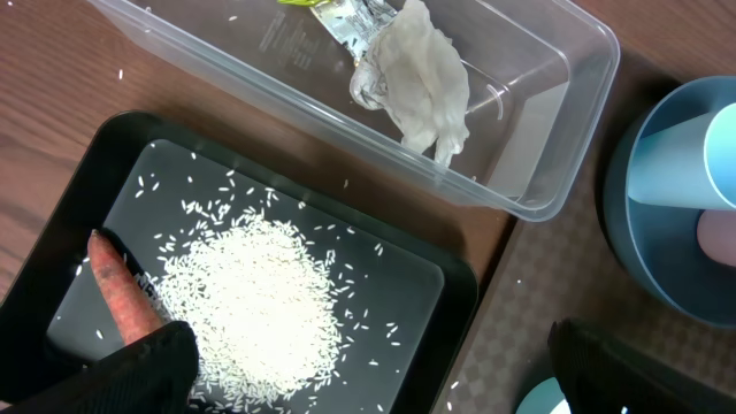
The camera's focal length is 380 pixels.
To slide the carrot to the nearest side edge of the photo, which way should it move, right or left? Answer: left
Turned upside down, would this picture show the carrot on the gripper's left? Answer: no
